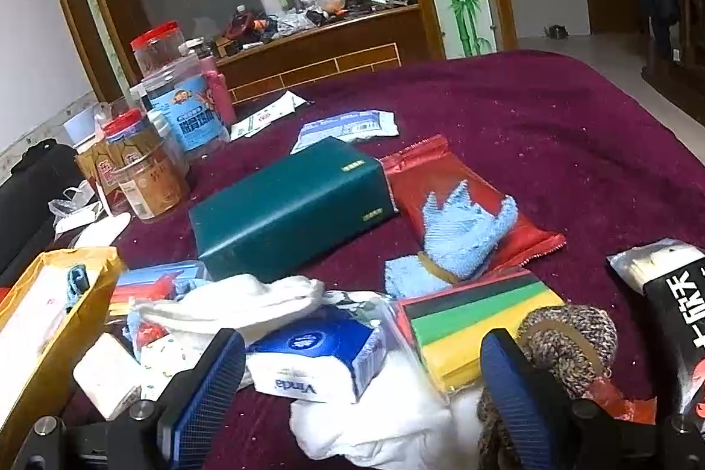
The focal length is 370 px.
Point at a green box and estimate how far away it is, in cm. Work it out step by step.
Position in the image: (323, 195)
Opposite edges: (203, 261), (380, 166)
Span in the image = sqrt((380 - 203)^2 + (261 - 166)^2) = 201 px
Real span: about 13.8 cm
Distance = focal length * real span / span in the image = 370 * 13.8 / 201 = 25.4 cm
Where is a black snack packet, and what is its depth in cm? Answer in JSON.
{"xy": [678, 293], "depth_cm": 12.4}
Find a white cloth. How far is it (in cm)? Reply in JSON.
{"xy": [400, 426], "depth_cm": 13.4}
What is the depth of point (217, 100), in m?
0.562
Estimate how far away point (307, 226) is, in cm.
25.2
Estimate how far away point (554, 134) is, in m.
0.330
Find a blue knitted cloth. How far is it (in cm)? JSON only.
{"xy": [463, 233], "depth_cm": 18.1}
